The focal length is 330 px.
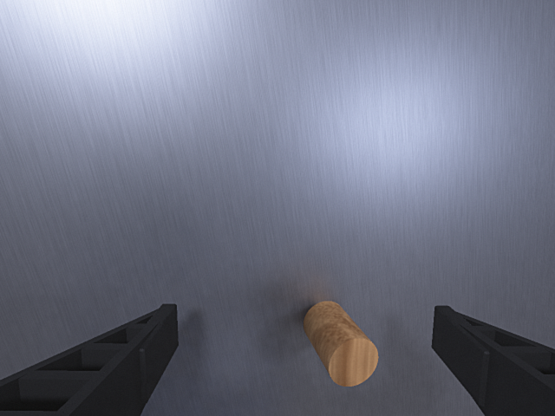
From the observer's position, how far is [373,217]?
17.6 centimetres

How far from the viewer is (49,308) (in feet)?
0.476

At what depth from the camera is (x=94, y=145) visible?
13.6 cm

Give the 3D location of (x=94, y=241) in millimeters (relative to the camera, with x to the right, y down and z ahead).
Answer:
(-81, 15, 144)

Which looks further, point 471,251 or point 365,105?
point 471,251

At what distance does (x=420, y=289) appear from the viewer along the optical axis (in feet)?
0.638

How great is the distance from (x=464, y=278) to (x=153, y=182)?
0.615 ft

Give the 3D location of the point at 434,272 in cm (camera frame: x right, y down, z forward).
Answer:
(9.3, 3.8, 19.4)

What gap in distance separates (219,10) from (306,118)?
0.191 feet

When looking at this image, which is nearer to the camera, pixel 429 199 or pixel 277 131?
pixel 277 131

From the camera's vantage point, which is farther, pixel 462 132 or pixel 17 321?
pixel 462 132

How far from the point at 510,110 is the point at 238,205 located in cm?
16.1

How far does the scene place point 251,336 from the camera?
17.3 cm

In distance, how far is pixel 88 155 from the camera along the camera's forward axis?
0.448 ft

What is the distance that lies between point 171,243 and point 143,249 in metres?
0.012

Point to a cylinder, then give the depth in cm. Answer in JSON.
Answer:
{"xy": [340, 344], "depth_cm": 14.6}

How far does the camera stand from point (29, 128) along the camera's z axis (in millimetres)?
129

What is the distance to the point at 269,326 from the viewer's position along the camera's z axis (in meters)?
0.174
